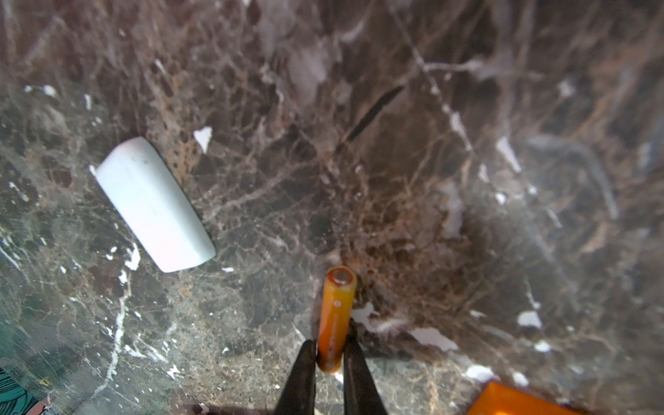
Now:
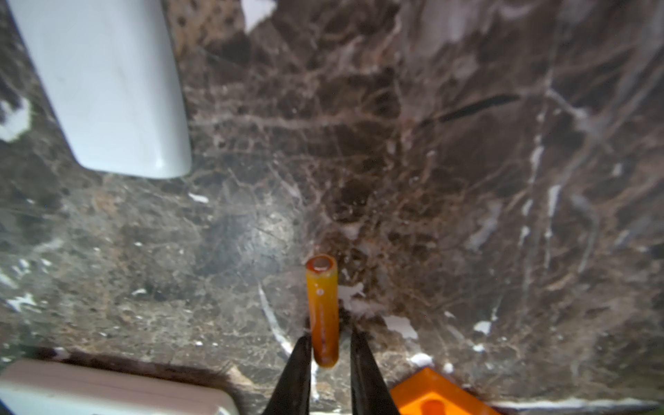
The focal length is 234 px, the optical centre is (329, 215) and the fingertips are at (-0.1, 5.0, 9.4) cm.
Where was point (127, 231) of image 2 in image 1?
[202, 307]
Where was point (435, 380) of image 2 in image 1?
[508, 397]
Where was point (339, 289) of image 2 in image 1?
[354, 313]
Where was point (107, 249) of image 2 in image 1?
[197, 322]
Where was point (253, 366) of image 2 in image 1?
[324, 403]
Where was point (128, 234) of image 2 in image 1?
[203, 308]
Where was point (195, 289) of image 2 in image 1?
[255, 339]
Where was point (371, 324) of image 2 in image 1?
[402, 342]
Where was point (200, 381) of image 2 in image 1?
out of view
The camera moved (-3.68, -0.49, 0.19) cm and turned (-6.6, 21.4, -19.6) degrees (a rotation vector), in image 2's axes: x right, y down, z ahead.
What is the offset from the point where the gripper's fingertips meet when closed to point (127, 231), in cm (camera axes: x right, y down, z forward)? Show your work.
Same point in image 1: (202, 307)
Lens distortion: small
With the camera's turn undone = (202, 307) rotated by (6.6, -21.4, 19.6) degrees = (29, 224)
Shift in x = 29 - 127 = -98 px
Pixels from centre = 29 - 329 = -300 px
Depth = (focal length * move right - pixels from centre * move ahead) / shift = (234 * (-3.68) - (-300) * 0.19) / (-98) = (-861.12 - (-57)) / (-98) = -804.12 / (-98) = 8.2 cm
Right of the camera = (x - centre x) * depth / focal length = (127 - 329) * 8.2 / 234 = -7.1 cm
Down from the camera = (y - centre y) * depth / focal length = (231 - 215) * 8.2 / 234 = 0.6 cm
Offset = (right, down, depth) - fingertips = (-7.1, 0.6, 8.2) - (-0.1, 5.0, 9.4) = (-7.0, -4.4, -1.2) cm
If I closed now, would that point be between the fingertips? no
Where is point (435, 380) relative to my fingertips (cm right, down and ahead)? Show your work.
Same point in image 1: (508, 397)
Lens distortion: small
With the camera's turn undone = (508, 397) rotated by (6.6, -21.4, 19.6) degrees = (340, 363)
Shift in x = 340 - 435 = -95 px
Pixels from centre = 340 - 329 = 11 px
Depth = (focal length * move right - pixels from centre * move ahead) / shift = (234 * (-3.68) - 11 * 0.19) / (-95) = (-861.12 - 2.09) / (-95) = -863.21 / (-95) = 9.1 cm
Right of the camera ≈ 4.1 cm
Down from the camera ≈ 6.0 cm
Offset = (right, down, depth) - fingertips = (4.1, 6.0, 9.1) - (-0.1, 5.0, 9.4) = (4.2, 1.0, -0.3) cm
If I closed now, would that point be between the fingertips? maybe
